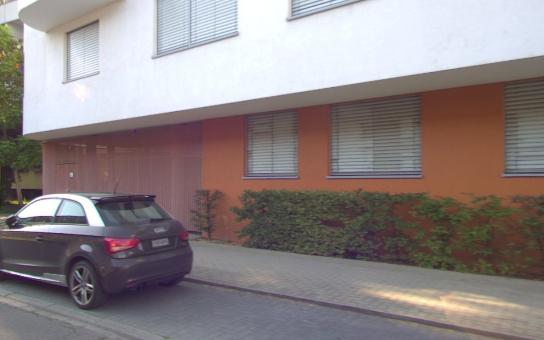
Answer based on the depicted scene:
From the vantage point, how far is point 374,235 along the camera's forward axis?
8.76 meters

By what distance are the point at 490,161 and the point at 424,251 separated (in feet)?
6.16

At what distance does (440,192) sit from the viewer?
338 inches

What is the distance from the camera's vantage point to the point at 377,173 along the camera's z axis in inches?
363

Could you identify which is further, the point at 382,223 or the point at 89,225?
the point at 382,223

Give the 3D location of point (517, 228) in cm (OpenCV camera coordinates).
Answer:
(383, 90, 756)

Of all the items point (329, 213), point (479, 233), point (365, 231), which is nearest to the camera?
point (479, 233)

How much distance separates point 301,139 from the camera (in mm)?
10138

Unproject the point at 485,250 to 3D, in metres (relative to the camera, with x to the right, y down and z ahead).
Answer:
(3.43, 1.28, 7.72)

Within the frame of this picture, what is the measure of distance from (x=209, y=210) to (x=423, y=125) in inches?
212

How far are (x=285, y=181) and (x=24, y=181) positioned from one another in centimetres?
2324

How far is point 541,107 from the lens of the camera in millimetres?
7888

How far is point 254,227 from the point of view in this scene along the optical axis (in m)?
10.4

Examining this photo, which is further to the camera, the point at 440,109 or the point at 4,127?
the point at 4,127

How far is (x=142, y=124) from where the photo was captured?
40.2ft

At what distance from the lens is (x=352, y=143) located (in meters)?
9.64

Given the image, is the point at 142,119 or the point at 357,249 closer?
the point at 357,249

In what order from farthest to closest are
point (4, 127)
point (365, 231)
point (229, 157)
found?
point (4, 127), point (229, 157), point (365, 231)

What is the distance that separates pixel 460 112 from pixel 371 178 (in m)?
1.98

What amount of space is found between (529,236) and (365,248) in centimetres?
254

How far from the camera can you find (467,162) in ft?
27.3

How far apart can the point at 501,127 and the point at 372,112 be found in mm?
2305

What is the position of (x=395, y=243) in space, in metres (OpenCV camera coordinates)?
(2.18, 1.29, 8.32)
